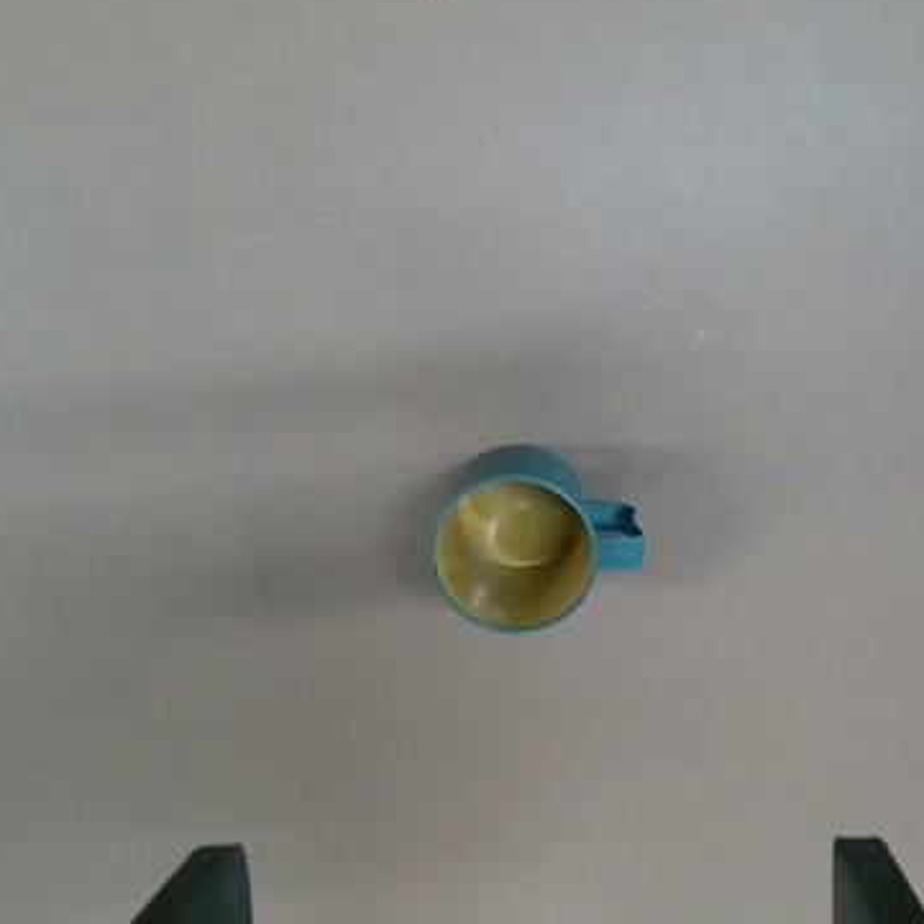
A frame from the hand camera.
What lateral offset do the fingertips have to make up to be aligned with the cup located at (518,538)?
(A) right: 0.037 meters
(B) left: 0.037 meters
(B)
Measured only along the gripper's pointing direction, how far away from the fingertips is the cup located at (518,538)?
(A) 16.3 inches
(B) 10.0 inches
(A)
